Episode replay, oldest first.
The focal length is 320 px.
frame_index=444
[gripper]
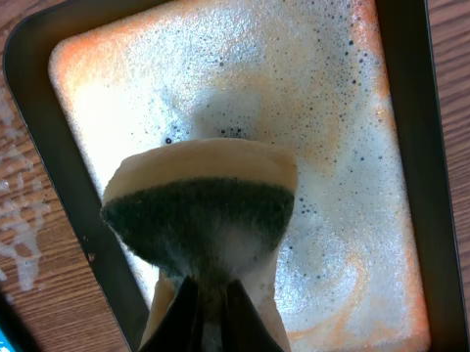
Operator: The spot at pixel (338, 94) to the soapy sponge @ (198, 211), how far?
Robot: About 0.119 meters.
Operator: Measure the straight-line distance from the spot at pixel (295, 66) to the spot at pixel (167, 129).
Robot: roughly 0.078 meters
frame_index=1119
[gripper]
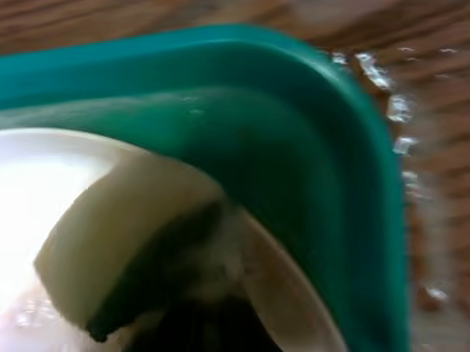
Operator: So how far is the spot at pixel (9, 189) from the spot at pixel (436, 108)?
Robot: That's roughly 0.139 meters.
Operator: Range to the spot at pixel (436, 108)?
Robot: I'd estimate 0.096 meters.
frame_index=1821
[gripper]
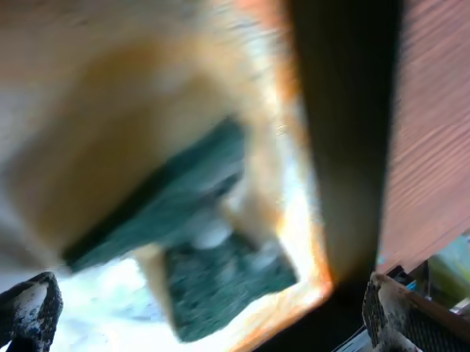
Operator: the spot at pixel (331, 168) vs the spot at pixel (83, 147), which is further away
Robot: the spot at pixel (331, 168)
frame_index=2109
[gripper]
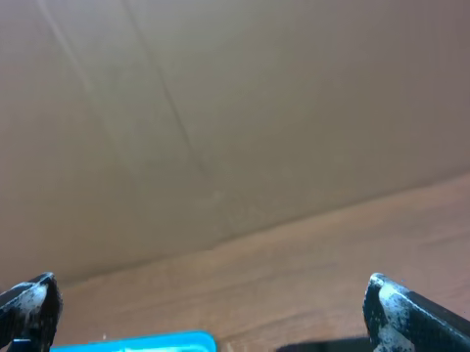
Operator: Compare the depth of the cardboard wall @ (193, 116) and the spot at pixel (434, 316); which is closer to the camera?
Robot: the spot at pixel (434, 316)
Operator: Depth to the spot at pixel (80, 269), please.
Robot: Roughly 0.815 meters.
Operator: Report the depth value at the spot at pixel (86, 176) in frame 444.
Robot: 0.180 meters, roughly.
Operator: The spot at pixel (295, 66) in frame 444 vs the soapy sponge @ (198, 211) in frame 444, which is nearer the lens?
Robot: The soapy sponge @ (198, 211) in frame 444 is in front.
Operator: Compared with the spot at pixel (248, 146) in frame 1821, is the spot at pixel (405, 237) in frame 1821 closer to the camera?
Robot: no
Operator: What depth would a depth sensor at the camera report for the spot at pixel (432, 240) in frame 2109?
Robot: Close to 0.494 meters.
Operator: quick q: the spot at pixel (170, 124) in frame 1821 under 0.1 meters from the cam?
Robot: yes
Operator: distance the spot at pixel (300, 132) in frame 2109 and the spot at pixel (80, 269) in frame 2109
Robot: Somewhere around 0.659 meters.
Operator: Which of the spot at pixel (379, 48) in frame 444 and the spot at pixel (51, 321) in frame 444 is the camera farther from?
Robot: The spot at pixel (51, 321) in frame 444, I'd say.
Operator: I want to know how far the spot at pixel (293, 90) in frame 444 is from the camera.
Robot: Somewhere near 0.174 meters.
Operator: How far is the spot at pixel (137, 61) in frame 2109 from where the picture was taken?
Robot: 0.587 meters or so.
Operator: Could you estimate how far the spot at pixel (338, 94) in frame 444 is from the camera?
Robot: Maybe 0.175 meters.
